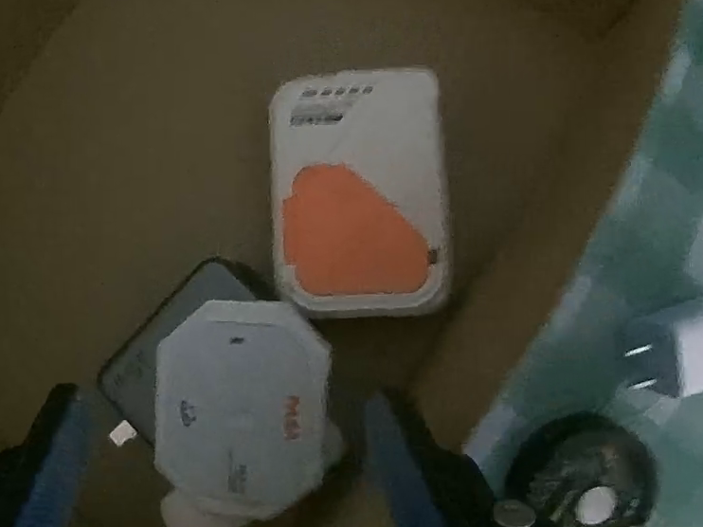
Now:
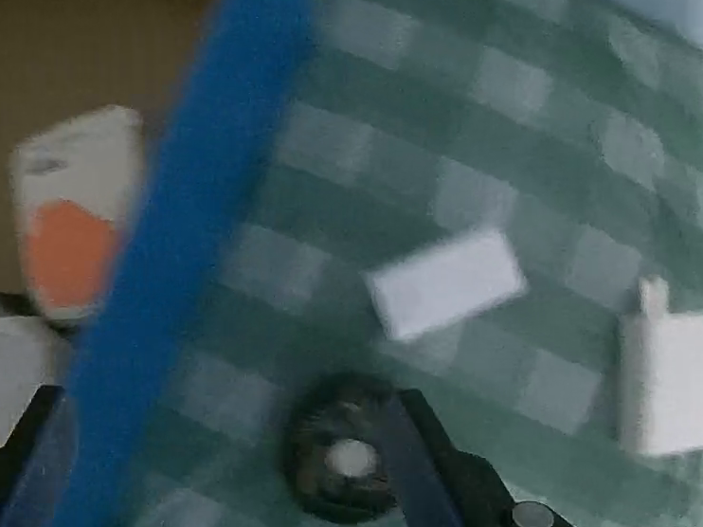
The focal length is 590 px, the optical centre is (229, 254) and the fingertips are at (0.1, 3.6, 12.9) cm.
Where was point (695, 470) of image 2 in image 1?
out of view
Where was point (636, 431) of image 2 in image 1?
out of view
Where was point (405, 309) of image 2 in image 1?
[696, 362]
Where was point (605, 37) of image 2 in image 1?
out of view
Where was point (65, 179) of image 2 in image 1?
[344, 140]
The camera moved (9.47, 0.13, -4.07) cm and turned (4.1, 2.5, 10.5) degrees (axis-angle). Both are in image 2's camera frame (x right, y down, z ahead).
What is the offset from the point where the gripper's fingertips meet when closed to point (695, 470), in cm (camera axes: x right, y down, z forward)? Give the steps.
Same point in image 1: out of view, so can't triangulate
Estimated depth: about 19.6 cm
Right of the camera: about 21.8 cm
Down from the camera: about 10.1 cm
From the fingertips = (right, down, depth) - fingertips = (21.8, 10.1, 19.6) - (0.1, 3.6, 12.9) = (21.7, 6.5, 6.7) cm
Between the fingers? no
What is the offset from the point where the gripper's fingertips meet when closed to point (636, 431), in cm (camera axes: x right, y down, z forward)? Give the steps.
Same point in image 1: out of view, so can't triangulate
Estimated depth: about 18.9 cm
Right of the camera: about 16.5 cm
Down from the camera: about 7.2 cm
From the fingertips = (right, down, depth) - fingertips = (16.5, 7.2, 18.9) - (0.1, 3.6, 12.9) = (16.4, 3.6, 6.0) cm
Between the fingers? no
